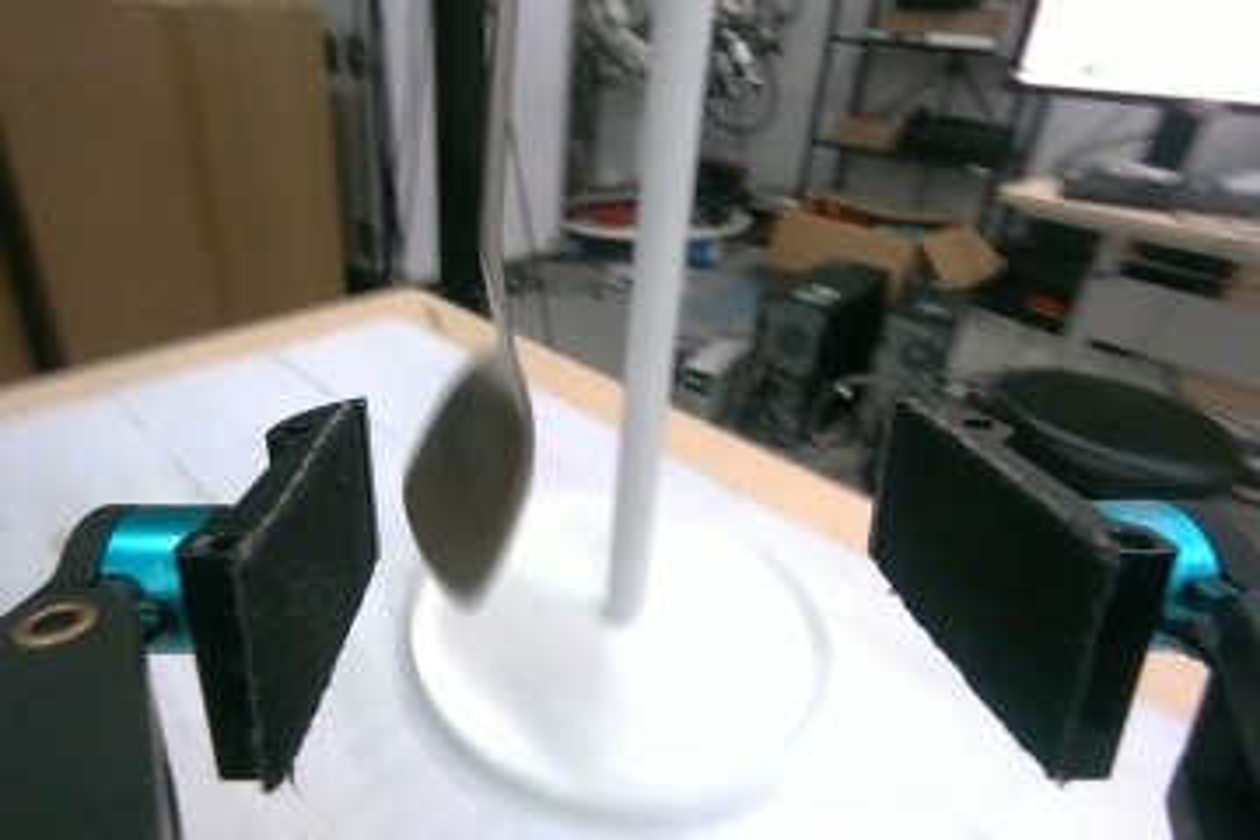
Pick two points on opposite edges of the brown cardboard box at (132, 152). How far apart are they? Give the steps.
Physical span ≈ 74.4 cm
Edge pixels: (16, 182), (325, 105)
Span in pixels = √((325 − 16)² + (182 − 105)²) = 318 px
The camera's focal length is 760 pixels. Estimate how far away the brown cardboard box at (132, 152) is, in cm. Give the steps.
Depth = focal length × physical span ÷ span in pixels = 760 × 74.4 ÷ 318 = 177.8 cm
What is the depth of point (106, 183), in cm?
169.0
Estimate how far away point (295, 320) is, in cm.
77.8
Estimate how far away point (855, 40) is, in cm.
298.1
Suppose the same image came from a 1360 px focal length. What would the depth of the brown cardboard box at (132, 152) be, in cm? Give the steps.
Depth = focal length × physical span ÷ span in pixels = 1360 × 74.4 ÷ 318 = 318.2 cm
